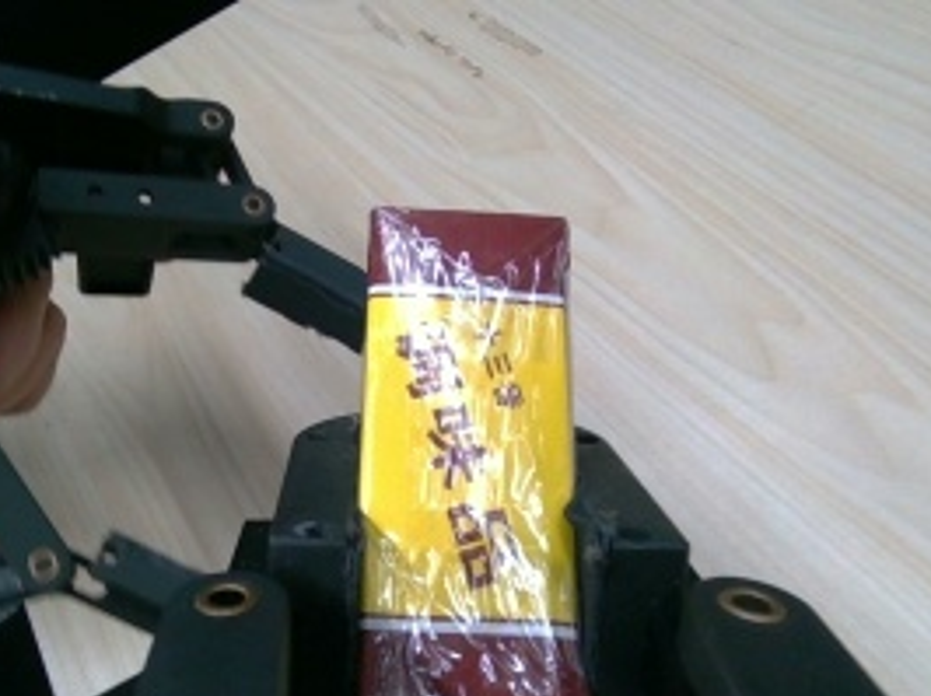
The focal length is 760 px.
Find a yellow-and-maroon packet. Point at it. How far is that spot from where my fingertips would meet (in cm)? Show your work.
Where the fingertips would meet: pixel (426, 463), depth ≈ 11.2 cm
Yellow-and-maroon packet: pixel (467, 669), depth ≈ 7.8 cm
Forward = object depth - fingertip depth = 7.8 - 11.2 = -3.4 cm
Right of the fingertips ≈ 0.1 cm
Down from the fingertips ≈ 1.9 cm
Distance = sqrt(forward^2 + right^2 + down^2) = sqrt((-3.4)^2 + 0.1^2 + 1.9^2) = 3.9 cm
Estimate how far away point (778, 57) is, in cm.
29.8
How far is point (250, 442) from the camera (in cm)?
26.7
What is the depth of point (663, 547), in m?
0.074
